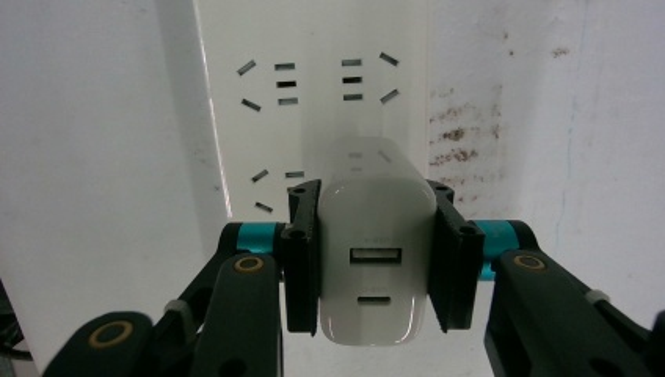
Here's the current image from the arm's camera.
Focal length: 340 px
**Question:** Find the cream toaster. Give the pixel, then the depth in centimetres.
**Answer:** I can't spot any cream toaster.

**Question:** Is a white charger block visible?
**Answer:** Yep.

